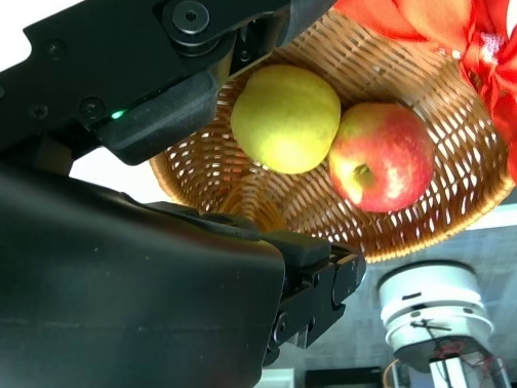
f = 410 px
**Question:** If the camera photo were rotated 180 degrees, which side of the red apple would the yellow-green fruit at (284, 118) appear on: right or left?
**Answer:** right

**Question:** Viewing this photo the right way up, on which side of the yellow-green fruit at (284, 118) does the red apple appear: left or right?
**Answer:** right

